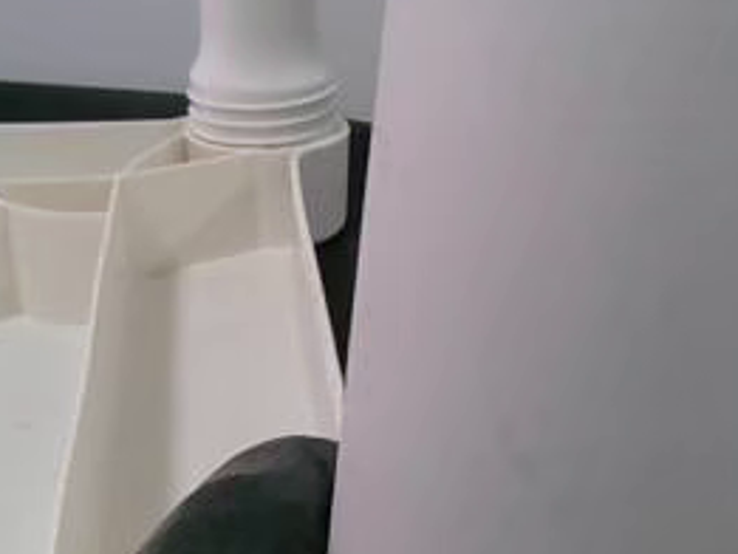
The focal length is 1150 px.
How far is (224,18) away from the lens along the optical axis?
1.235 ft

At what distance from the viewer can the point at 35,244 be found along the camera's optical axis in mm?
340

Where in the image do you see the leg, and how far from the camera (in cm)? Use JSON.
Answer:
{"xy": [688, 281], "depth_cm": 5.4}

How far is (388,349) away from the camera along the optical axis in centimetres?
6.3

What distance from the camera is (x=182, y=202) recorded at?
1.232 feet

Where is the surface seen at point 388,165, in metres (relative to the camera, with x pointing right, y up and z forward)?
(0.001, 0.006, 0.064)

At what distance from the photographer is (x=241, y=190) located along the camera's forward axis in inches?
15.23

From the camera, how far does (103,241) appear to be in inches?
13.30

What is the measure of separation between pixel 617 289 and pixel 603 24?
13mm

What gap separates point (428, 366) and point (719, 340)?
0.050 ft

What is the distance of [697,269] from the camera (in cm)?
5.4

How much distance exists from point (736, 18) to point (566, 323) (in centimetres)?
1.6

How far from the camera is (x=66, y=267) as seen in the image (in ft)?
1.12

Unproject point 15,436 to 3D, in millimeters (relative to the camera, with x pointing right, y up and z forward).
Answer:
(-92, -42, 303)
